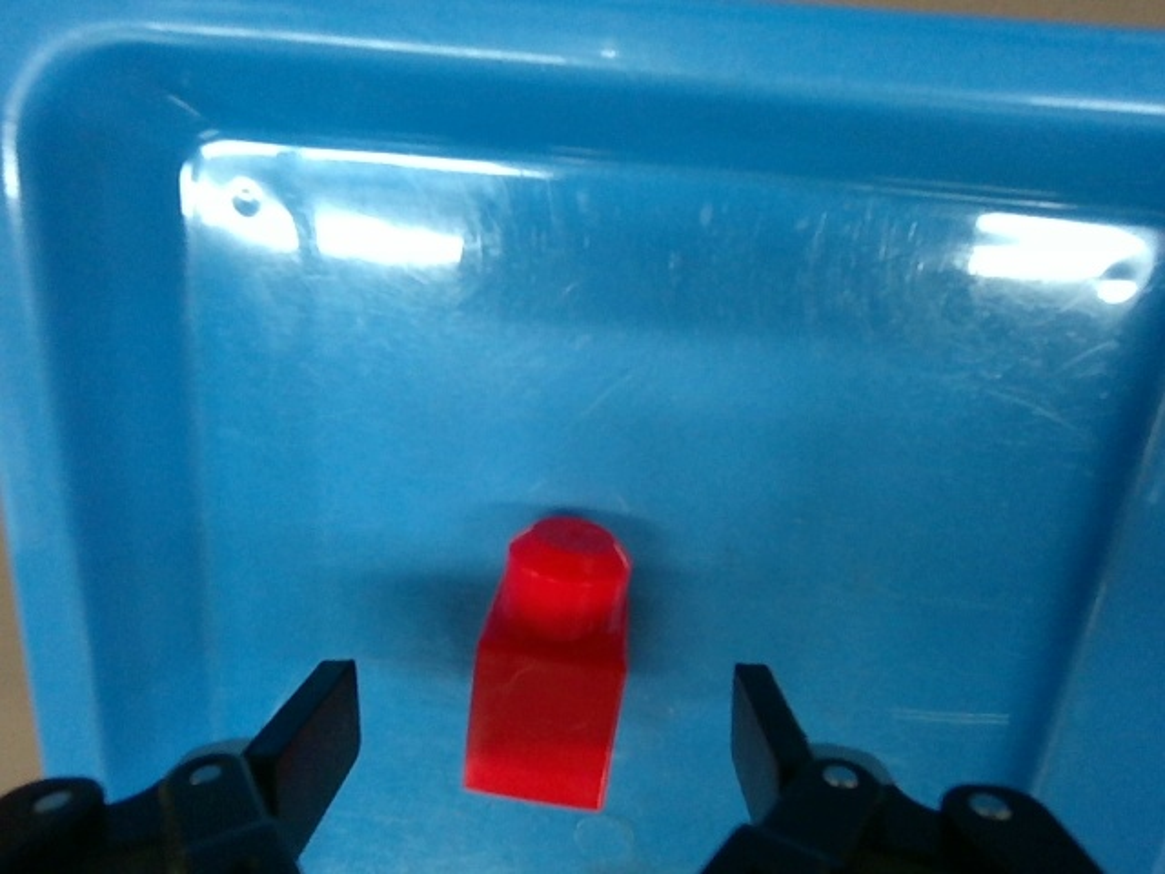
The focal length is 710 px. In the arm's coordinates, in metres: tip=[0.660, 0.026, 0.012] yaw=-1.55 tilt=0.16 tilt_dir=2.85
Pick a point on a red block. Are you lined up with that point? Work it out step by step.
Red block: at (545, 694)
Spot straight below the gripper: (544, 711)
Error right in the picture ≈ 0.002 m
Error up in the picture ≈ 0.017 m
Picture right, in the arm's axes = (cos(yaw), sin(yaw)) = (cos(-1.55), sin(-1.55)) = (0.021, -1.000)
Picture up, in the arm's axes = (-sin(yaw), cos(yaw)) = (1.000, 0.021)
Move = error right × picture right + error up × picture up = 0.002 × (0.021, -1.000) + 0.017 × (1.000, 0.021) = (0.017, -0.002) m
New position = tip + move = (0.660, 0.026) + (0.017, -0.002) = (0.677, 0.024) m
Length of the move = √(0.017² + (-0.002)²) = 0.017 m
Lined up (within 0.02 m)? 0.017 < 0.02, so yes
